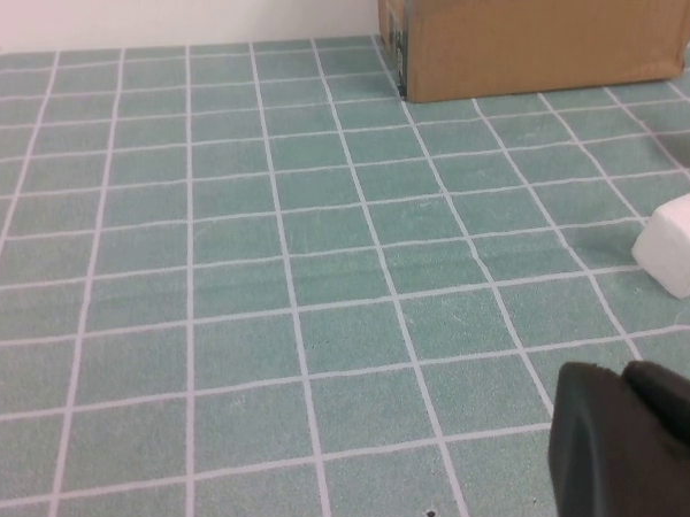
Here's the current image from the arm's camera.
Give the pixel coordinates of a white cube.
(681, 244)
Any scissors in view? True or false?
False.
